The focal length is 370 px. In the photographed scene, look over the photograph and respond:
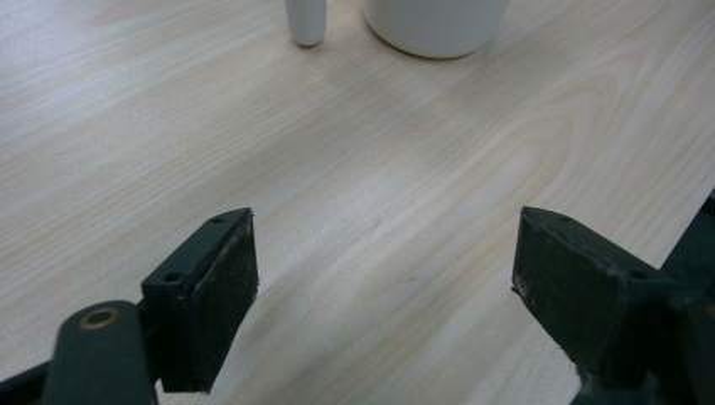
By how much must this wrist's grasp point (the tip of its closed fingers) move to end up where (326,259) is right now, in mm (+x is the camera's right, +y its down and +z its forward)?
(-20, 12, 13)

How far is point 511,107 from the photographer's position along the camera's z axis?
168 millimetres

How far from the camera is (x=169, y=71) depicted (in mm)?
160

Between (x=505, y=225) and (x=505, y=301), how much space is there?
0.096 feet

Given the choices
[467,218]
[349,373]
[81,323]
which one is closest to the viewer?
[81,323]

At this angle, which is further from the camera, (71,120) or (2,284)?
(71,120)

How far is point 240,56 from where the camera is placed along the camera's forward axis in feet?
0.553

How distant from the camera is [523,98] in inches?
6.76

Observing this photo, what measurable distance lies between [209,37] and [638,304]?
7.41 inches

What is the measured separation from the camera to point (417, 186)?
0.470 ft

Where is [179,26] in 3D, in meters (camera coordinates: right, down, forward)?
(-0.086, -0.085, 0.175)

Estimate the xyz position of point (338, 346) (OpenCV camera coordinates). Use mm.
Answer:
(-6, 44, 113)

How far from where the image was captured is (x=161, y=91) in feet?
0.506

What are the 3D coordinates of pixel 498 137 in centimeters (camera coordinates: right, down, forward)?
(6.1, -2.8, 15.9)

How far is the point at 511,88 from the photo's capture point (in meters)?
0.174

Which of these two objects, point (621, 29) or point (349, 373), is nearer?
point (349, 373)

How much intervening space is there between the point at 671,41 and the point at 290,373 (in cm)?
25.9

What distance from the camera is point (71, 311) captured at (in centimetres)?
11.1

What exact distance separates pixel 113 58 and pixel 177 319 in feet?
0.499

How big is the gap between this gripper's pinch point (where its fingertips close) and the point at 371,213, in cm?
2.3

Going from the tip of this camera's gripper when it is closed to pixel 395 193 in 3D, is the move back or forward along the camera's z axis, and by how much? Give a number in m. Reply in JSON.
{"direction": "forward", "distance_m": 0.027}

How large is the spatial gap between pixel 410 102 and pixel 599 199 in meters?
0.088

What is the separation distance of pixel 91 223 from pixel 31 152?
0.042 m

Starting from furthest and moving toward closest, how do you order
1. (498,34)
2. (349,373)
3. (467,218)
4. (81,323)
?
(498,34) > (467,218) > (349,373) > (81,323)

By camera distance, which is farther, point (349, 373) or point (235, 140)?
point (235, 140)

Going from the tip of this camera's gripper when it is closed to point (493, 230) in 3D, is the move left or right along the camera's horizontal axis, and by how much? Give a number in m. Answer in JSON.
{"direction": "right", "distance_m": 0.041}

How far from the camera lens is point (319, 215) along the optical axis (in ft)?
0.439
